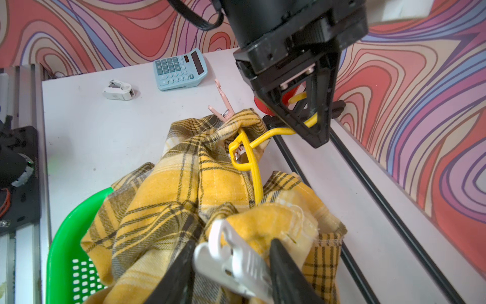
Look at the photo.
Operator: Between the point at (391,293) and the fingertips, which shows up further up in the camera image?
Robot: In the camera image, the fingertips appear further up.
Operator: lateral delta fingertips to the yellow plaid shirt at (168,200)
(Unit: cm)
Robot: It's 6 centimeters to the left.
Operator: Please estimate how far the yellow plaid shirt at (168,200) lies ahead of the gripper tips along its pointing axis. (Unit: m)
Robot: The yellow plaid shirt at (168,200) is 0.06 meters ahead.
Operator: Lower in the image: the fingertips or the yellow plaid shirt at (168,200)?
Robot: The fingertips are lower in the image.
